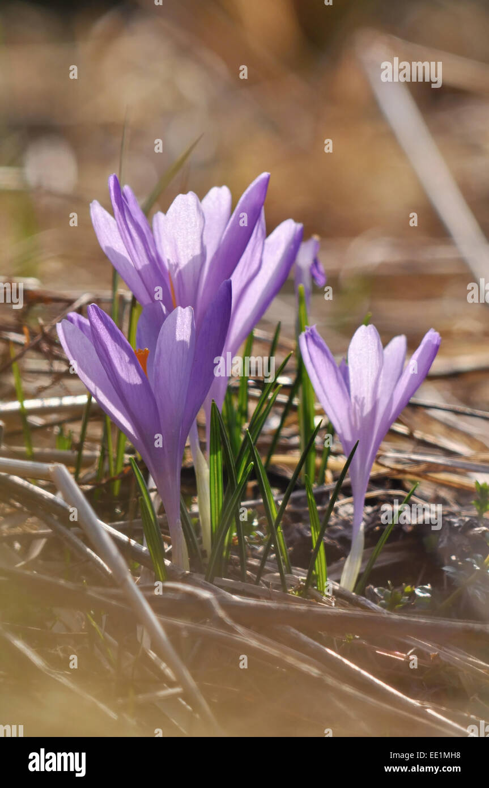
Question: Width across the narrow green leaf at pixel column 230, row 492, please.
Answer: 0.004 m.

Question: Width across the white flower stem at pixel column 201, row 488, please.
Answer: 0.004 m.

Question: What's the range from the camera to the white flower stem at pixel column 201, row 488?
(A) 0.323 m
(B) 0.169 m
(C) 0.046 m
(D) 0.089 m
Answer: A

